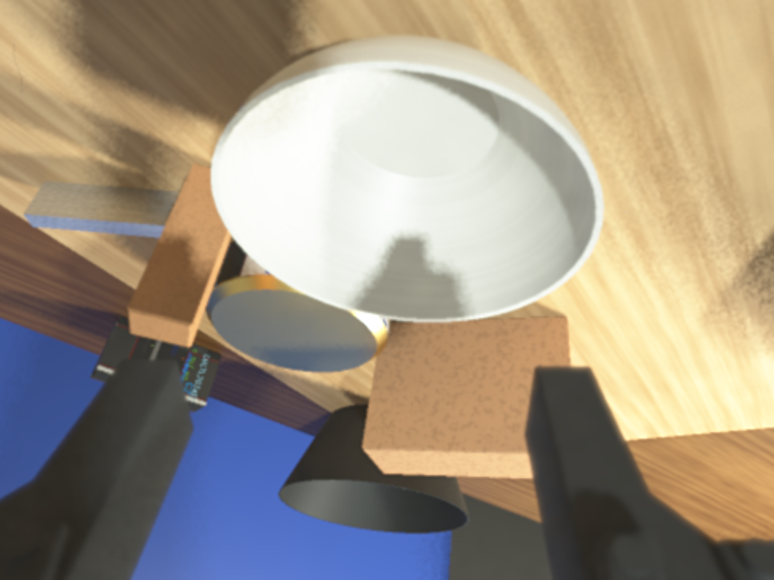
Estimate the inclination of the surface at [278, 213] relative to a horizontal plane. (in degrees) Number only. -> 64
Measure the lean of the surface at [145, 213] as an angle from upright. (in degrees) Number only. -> 0
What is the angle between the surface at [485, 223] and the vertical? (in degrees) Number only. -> 37
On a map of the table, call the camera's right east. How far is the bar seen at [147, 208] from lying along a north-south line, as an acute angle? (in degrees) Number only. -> 83
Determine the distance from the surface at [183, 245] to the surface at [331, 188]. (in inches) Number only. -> 2.3
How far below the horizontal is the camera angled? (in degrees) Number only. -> 32
